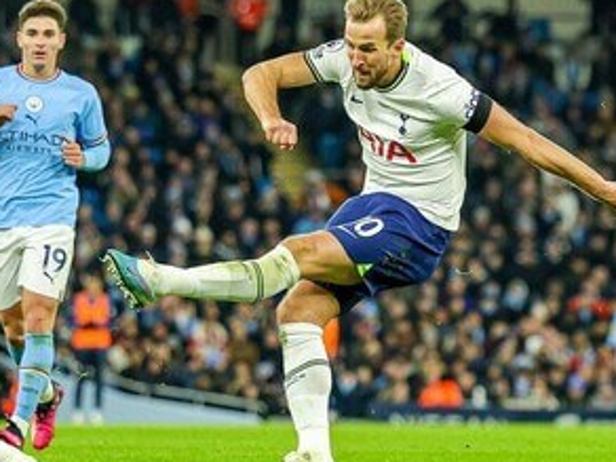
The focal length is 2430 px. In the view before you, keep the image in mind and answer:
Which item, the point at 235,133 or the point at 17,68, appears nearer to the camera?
the point at 17,68

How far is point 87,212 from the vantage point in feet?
102

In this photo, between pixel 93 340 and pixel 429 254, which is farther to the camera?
pixel 93 340

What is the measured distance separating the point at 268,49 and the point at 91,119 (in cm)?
2177

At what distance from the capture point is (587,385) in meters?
30.4

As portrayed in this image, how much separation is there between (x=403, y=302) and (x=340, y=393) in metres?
2.36

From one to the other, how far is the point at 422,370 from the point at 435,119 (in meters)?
18.2

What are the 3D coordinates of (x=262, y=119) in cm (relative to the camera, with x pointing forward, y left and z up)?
(1131, 21, 52)

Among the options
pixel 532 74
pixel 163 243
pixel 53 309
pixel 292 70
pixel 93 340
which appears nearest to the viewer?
pixel 292 70

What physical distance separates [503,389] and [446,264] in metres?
2.95

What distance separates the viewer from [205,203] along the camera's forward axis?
32.1 meters

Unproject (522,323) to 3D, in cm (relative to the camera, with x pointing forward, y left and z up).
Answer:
(3115, -273, -118)

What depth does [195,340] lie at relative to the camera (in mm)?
29890

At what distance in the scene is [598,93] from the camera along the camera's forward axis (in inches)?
1498

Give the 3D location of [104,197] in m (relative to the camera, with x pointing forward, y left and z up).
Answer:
(32.34, 2.71, 0.45)

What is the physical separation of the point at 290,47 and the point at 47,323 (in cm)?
2246

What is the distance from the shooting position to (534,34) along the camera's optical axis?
3946cm

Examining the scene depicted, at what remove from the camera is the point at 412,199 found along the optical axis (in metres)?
11.9

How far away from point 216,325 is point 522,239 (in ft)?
16.2

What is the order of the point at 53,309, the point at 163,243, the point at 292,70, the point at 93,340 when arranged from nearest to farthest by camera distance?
the point at 292,70 < the point at 53,309 < the point at 93,340 < the point at 163,243

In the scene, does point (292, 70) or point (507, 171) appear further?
point (507, 171)

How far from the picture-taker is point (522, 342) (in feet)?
101

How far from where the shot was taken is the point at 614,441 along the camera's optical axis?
1939 cm
